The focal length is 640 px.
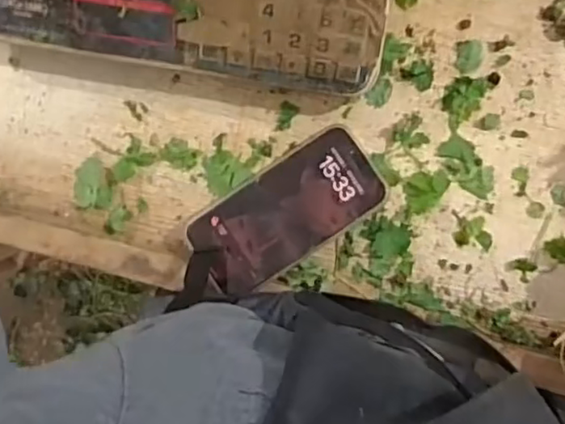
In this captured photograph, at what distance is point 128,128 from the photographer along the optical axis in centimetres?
55.6

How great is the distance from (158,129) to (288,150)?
11.6cm

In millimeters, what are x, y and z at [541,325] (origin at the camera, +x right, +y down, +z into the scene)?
(219, 96, 535)

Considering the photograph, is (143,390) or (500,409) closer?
(143,390)

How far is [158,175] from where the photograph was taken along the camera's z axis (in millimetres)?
557

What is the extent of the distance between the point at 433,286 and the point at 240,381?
0.888ft

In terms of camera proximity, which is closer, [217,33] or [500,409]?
[500,409]

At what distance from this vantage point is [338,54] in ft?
1.578

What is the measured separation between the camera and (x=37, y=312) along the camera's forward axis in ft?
4.136

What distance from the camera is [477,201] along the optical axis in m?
0.537

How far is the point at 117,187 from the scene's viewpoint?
0.559 meters

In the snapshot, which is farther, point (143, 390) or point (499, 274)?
point (499, 274)

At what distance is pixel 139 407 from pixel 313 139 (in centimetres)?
30.3

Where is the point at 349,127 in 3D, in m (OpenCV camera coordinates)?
(0.056, -0.071, 0.534)

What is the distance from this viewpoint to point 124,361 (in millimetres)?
335

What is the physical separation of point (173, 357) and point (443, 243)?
0.927ft

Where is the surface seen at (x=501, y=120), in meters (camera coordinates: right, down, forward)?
(0.182, -0.076, 0.527)

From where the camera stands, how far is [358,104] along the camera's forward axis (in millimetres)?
537

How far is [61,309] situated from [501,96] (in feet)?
3.255

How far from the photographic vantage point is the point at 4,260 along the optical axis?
1.209 m

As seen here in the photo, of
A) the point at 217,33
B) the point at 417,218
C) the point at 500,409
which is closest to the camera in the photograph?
the point at 500,409

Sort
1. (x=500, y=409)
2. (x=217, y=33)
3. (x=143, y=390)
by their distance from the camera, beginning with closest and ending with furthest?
(x=143, y=390) < (x=500, y=409) < (x=217, y=33)

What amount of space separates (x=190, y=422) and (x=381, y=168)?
307mm
